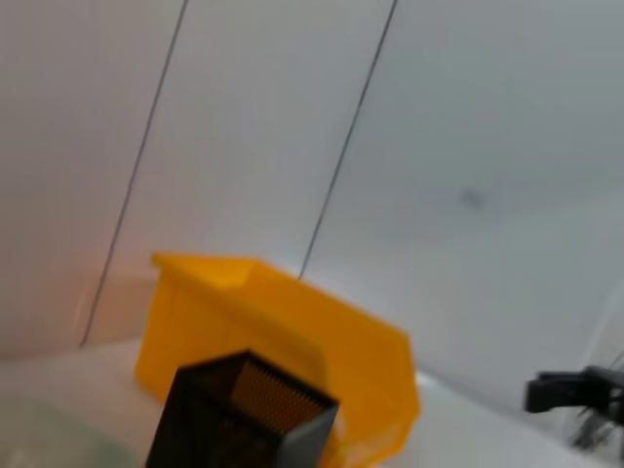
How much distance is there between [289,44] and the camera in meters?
0.661

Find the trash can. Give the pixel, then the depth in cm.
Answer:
(283,332), 42.1 cm

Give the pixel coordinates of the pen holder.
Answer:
(245, 409)

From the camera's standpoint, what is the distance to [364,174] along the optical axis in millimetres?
866

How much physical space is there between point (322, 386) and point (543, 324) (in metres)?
0.480

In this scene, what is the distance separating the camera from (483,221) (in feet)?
2.632

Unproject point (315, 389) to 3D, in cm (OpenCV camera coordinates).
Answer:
(0.6, 9.3, 36.0)

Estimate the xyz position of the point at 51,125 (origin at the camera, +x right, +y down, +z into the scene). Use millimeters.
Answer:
(-186, -82, 438)

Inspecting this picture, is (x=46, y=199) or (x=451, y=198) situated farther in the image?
(x=451, y=198)

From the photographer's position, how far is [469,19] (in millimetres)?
803

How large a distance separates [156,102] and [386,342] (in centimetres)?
29.0

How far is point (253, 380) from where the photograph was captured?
380 millimetres

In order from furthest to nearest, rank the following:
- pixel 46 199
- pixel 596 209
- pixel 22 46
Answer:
pixel 596 209
pixel 46 199
pixel 22 46

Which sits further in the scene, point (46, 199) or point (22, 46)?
point (46, 199)

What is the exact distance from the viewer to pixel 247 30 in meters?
0.591

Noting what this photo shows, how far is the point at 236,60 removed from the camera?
59.3 cm

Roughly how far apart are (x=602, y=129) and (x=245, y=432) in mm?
638

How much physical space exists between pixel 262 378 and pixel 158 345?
15.5 cm

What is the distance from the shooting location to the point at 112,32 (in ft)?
1.494
